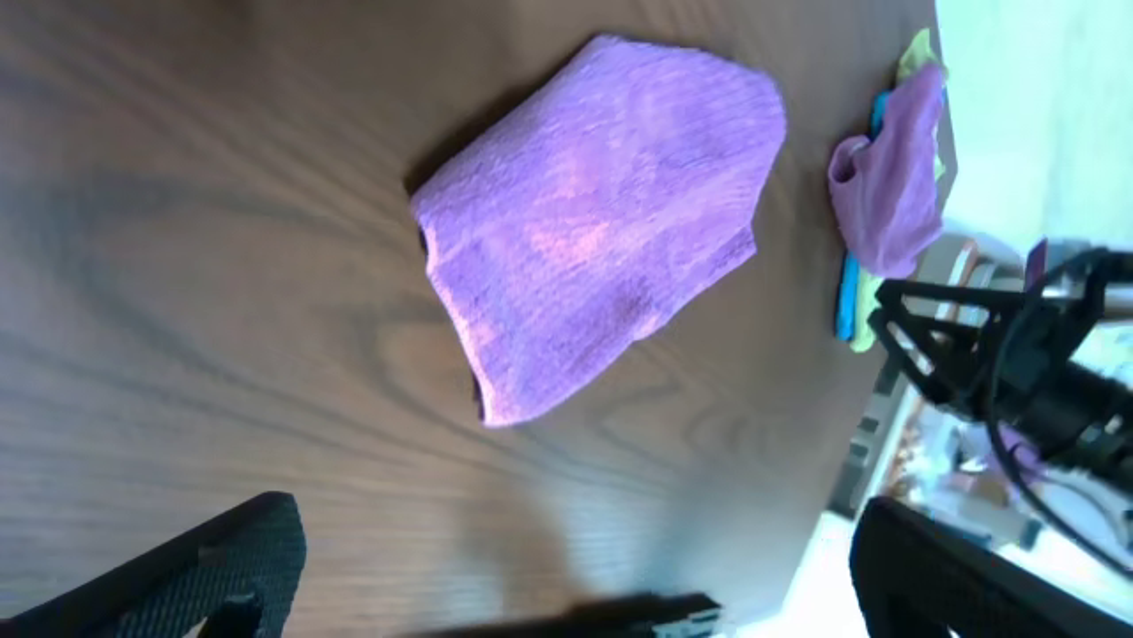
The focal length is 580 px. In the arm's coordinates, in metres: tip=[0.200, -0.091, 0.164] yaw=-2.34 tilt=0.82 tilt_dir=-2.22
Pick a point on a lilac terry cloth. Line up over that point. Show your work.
Lilac terry cloth: at (585, 213)
Where the gripper would land: (212, 290)
Error right in the image ≈ 0.175 m
Error up in the image ≈ 0.009 m
Image right, in the arm's axes = (cos(yaw), sin(yaw)) = (cos(-2.34), sin(-2.34)) = (-0.696, -0.718)
Image up, in the arm's axes = (-sin(yaw), cos(yaw)) = (0.718, -0.696)
Move = error right × image right + error up × image up = 0.175 × (-0.696, -0.718) + 0.009 × (0.718, -0.696) = (-0.115, -0.132) m
Target = tip + move = (0.200, -0.091) + (-0.115, -0.132) = (0.085, -0.223) m
Distance to move = √((-0.115)² + (-0.132)²) = 0.175 m
Lined up before the move (within 0.02 m)? 0.175 ≥ 0.02, so no
